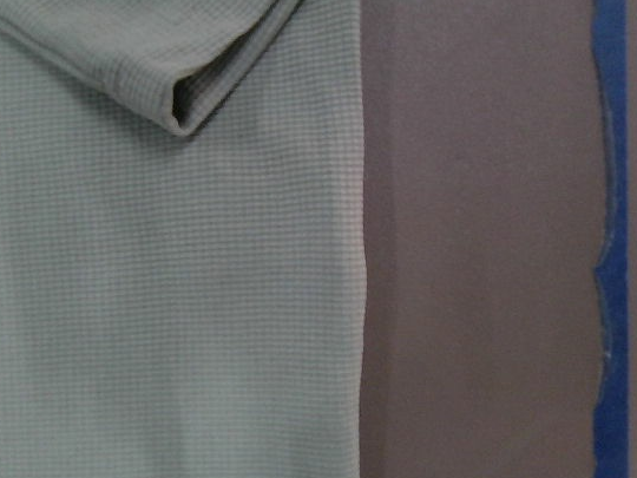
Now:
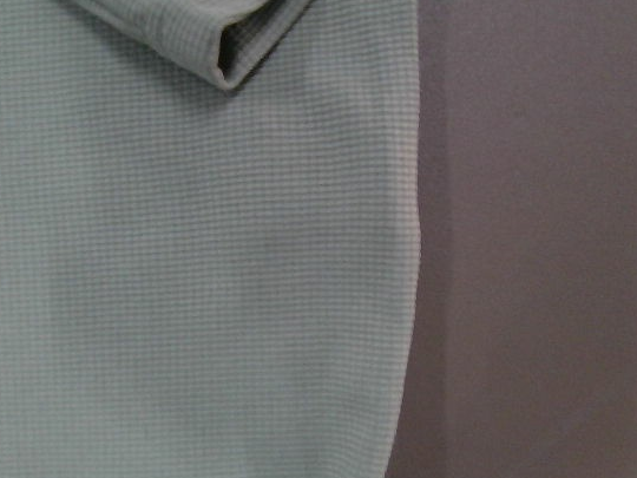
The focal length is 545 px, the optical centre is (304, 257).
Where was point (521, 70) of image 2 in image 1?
[461, 115]
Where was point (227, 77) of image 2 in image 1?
[182, 125]
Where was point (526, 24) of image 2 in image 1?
[464, 72]
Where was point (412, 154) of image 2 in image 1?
[357, 196]
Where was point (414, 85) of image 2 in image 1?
[358, 131]
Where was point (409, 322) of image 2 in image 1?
[355, 356]
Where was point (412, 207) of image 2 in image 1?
[357, 246]
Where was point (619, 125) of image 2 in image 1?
[553, 167]
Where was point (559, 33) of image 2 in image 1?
[496, 80]
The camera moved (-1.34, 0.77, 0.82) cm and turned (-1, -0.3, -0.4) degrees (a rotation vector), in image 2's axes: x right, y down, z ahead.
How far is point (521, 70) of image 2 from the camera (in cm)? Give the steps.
In image 1: (461, 115)
Lens distortion: small
With the camera's turn undone = (461, 115) rotated by (1, 0.3, 0.4) degrees = (466, 106)
Disparity in x = 466 - 521 = -55 px
Pixels from centre = 466 - 304 = 162 px
Depth = (focal length · move right - pixels from centre · move ahead) / disparity = (545 · (-1.34) - 162 · 0.82) / (-55) = (-730.3 - 132.84) / (-55) = -863.14 / (-55) = 15.7 cm
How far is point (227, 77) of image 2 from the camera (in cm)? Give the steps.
In image 1: (182, 125)
Lens distortion: small
With the camera's turn undone = (182, 125) rotated by (1, 0.3, 0.4) degrees = (185, 114)
Disparity in x = 185 - 227 = -42 px
Pixels from centre = 185 - 304 = -119 px
Depth = (focal length · move right - pixels from centre · move ahead) / disparity = (545 · (-1.34) - (-119) · 0.82) / (-42) = (-730.3 - (-97.58)) / (-42) = -632.72 / (-42) = 15.1 cm
